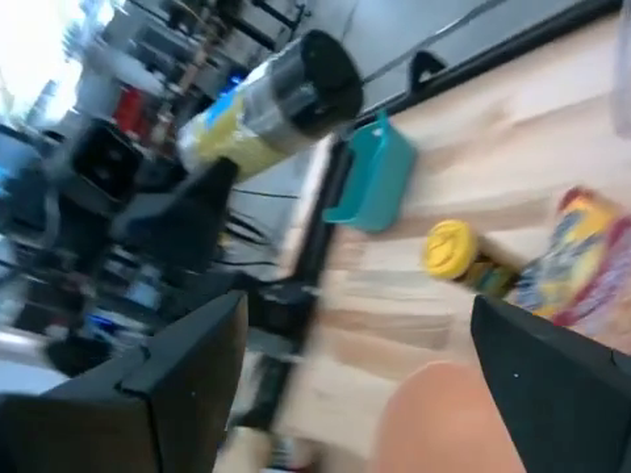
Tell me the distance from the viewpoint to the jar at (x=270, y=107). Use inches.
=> 7.6 in
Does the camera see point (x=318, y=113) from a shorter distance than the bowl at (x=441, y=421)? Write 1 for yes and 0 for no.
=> 1
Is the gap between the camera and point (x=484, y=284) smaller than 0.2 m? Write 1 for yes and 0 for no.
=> 0
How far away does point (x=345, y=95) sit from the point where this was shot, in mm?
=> 192 mm
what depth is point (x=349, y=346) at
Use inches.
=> 22.4 in
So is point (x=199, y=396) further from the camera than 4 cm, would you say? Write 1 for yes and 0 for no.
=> 1
